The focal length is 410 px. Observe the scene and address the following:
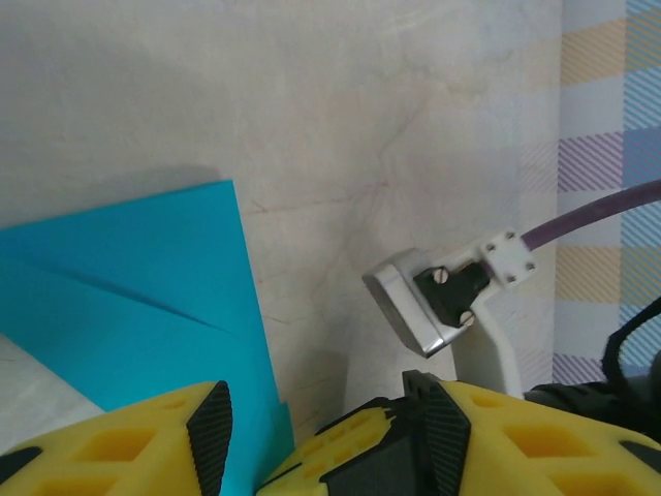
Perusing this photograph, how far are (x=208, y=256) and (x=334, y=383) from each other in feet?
0.325

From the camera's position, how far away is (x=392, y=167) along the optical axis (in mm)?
245

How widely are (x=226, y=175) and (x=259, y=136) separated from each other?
24 millimetres

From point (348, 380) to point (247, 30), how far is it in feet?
0.561

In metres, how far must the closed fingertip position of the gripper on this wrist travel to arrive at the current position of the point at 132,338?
0.071

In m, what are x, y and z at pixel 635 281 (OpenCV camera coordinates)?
(0.453, 0.047, 0.584)

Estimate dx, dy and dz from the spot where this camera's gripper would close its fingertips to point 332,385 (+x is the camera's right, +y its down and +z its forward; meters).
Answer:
(0.003, 0.034, 0.112)

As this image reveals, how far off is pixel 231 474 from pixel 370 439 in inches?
2.18

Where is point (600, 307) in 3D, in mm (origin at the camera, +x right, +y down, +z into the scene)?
(420, 88, 611)

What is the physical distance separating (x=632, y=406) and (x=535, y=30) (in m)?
0.493

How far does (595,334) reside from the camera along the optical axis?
2.015 ft

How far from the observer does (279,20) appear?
6.80 inches

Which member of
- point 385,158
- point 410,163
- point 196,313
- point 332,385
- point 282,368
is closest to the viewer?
point 196,313

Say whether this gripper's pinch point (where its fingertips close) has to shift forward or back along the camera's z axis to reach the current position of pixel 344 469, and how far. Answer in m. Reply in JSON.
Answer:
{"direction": "forward", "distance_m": 0.052}

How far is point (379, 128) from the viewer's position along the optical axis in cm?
23.3

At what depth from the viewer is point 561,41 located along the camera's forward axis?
2.021ft

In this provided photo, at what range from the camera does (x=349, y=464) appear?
14.7 centimetres

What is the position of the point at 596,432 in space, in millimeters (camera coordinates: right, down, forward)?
(44, 30, 65)

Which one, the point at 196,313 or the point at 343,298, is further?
the point at 343,298

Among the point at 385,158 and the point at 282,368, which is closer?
the point at 282,368

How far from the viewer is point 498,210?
39.5cm

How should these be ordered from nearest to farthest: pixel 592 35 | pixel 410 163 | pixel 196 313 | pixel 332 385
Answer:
1. pixel 196 313
2. pixel 332 385
3. pixel 410 163
4. pixel 592 35

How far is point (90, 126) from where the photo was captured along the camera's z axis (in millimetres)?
117

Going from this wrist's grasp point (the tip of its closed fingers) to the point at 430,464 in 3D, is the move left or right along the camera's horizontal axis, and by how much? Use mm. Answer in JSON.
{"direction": "right", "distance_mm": 39}

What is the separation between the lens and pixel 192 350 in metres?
0.144

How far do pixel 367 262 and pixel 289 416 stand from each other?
90 mm

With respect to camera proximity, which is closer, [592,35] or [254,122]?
[254,122]
